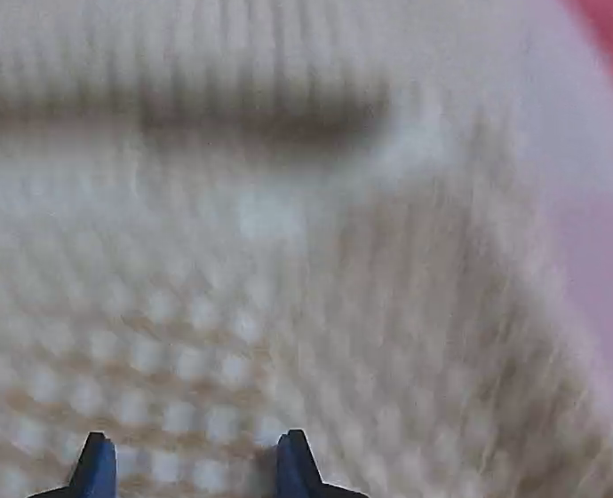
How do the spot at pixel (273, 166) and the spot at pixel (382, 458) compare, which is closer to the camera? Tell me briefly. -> The spot at pixel (382, 458), I think.
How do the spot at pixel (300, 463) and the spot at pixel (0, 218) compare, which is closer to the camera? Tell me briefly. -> The spot at pixel (300, 463), I think.
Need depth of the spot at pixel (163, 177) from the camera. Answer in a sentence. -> It's about 0.188 m away.
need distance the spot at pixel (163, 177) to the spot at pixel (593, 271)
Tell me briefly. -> Looks like 0.159 m.
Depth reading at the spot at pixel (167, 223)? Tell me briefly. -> Roughly 0.174 m.
